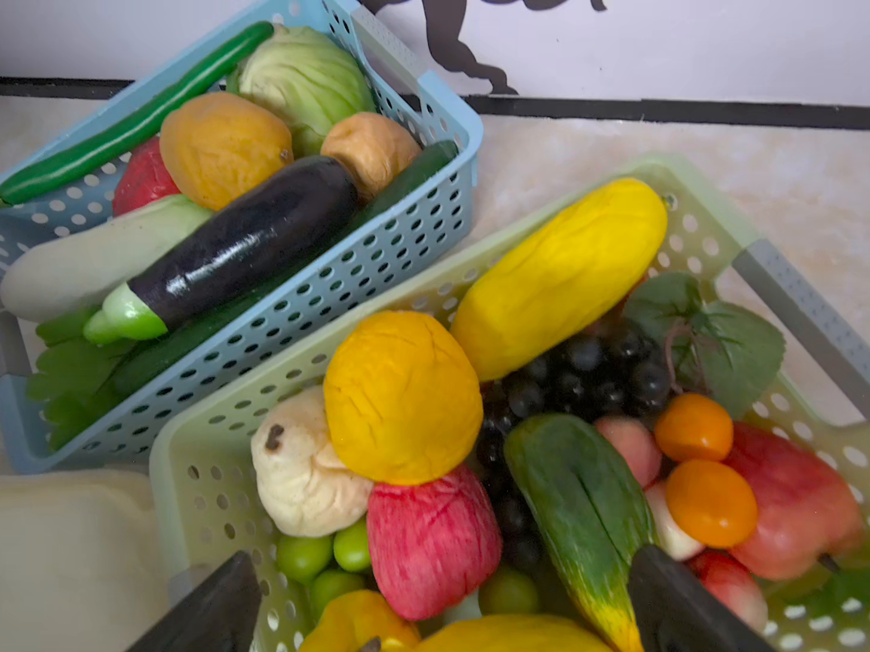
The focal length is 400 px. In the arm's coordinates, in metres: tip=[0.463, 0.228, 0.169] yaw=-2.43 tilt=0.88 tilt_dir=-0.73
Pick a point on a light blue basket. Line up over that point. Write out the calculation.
Light blue basket: at (414, 232)
Going straight down, the gripper lands at: (472, 547)
Error right in the picture: about -0.028 m
Error up in the picture: about 0.160 m
Picture right, in the arm's axes = (cos(yaw), sin(yaw)) = (cos(-2.43), sin(-2.43)) = (-0.757, -0.653)
Picture up, in the arm's axes = (-sin(yaw), cos(yaw)) = (0.653, -0.757)
Move = error right * picture right + error up * picture up = -0.028 * (-0.757, -0.653) + 0.160 * (0.653, -0.757) = (0.126, -0.103) m
New position = tip + move = (0.463, 0.228) + (0.126, -0.103) = (0.589, 0.125) m
Distance to move = sqrt(0.126^2 + (-0.103)^2) = 0.163 m
Lined up to begin with (within 0.02 m)? 0.163 >= 0.02, so no
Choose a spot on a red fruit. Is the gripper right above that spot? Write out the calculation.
Red fruit: at (809, 523)
Going straight down, the gripper lands at: (472, 547)
Error right in the picture: about 0.141 m
Error up in the picture: about 0.008 m
Picture right, in the arm's axes = (cos(yaw), sin(yaw)) = (cos(-2.43), sin(-2.43)) = (-0.757, -0.653)
Picture up, in the arm's axes = (-sin(yaw), cos(yaw)) = (0.653, -0.757)
Move = error right * picture right + error up * picture up = 0.141 * (-0.757, -0.653) + 0.008 * (0.653, -0.757) = (-0.102, -0.098) m
New position = tip + move = (0.463, 0.228) + (-0.102, -0.098) = (0.361, 0.130) m
Distance to move = sqrt((-0.102)^2 + (-0.098)^2) = 0.141 m
Lined up (within 0.02 m)? 0.141 >= 0.02, so no
